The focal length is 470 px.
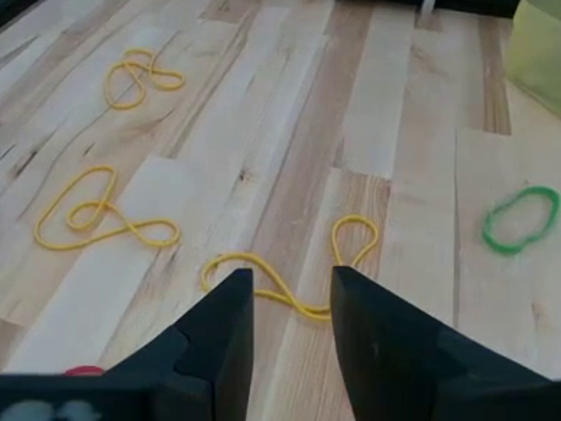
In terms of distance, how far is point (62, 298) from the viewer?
0.258m

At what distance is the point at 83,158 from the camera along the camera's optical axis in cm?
33.6

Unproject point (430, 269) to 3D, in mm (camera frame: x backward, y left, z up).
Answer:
(-288, -90, -36)

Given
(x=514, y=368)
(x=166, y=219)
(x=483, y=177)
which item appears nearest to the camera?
(x=514, y=368)

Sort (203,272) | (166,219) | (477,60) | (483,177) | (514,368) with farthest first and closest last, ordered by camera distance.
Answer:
(477,60) → (483,177) → (166,219) → (203,272) → (514,368)

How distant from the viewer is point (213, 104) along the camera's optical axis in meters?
0.389

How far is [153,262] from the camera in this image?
0.915 feet

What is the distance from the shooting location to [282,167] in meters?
0.343

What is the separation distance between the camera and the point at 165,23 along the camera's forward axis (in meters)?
0.477

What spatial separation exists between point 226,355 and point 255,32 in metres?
0.456

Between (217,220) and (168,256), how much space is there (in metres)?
0.041

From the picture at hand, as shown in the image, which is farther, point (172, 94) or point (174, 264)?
point (172, 94)

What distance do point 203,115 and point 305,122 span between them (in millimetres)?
84

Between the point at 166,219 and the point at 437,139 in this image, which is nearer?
the point at 166,219

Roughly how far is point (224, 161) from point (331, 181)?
0.079m

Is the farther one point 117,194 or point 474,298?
point 117,194

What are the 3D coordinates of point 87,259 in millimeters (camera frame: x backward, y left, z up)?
(-277, 117, -30)

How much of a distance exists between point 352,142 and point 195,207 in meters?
0.134

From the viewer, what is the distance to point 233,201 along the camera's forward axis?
31.6 centimetres

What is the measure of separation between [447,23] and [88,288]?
1.475ft

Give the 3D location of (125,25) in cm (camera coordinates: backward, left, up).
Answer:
(-47.0, 16.0, 19.0)

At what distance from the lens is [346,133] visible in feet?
1.220

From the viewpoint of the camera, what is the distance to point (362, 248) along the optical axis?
29.7 centimetres
